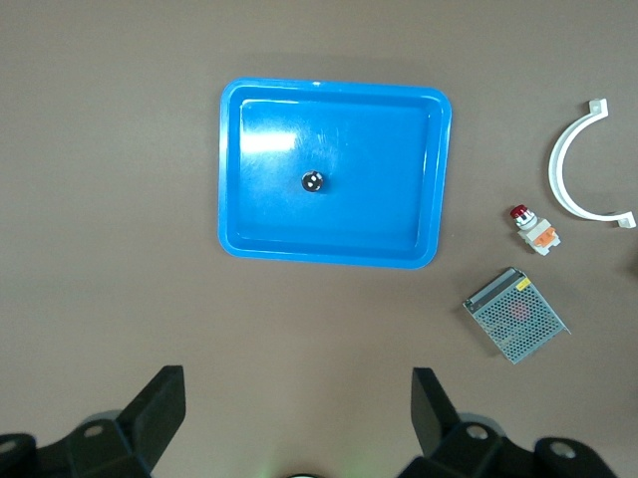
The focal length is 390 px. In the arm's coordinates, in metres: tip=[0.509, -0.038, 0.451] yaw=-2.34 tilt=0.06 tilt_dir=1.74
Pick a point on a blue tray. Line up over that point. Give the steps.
Blue tray: pixel (330, 253)
Spot straight below the gripper: (325, 244)
Error right in the image ≈ 0.008 m
Error up in the image ≈ -0.012 m
Image right, in the arm's axes = (cos(yaw), sin(yaw)) = (cos(-2.34), sin(-2.34)) = (-0.696, -0.718)
Image up, in the arm's axes = (-sin(yaw), cos(yaw)) = (0.718, -0.696)
Move = error right × image right + error up × image up = 0.008 × (-0.696, -0.718) + (-0.012) × (0.718, -0.696) = (-0.014, 0.003) m
Target = tip + move = (0.509, -0.038) + (-0.014, 0.003) = (0.495, -0.035) m
Length of the move = √((-0.014)² + 0.003²) = 0.014 m
Already lined up (within 0.02 m)? 0.014 < 0.02, so yes
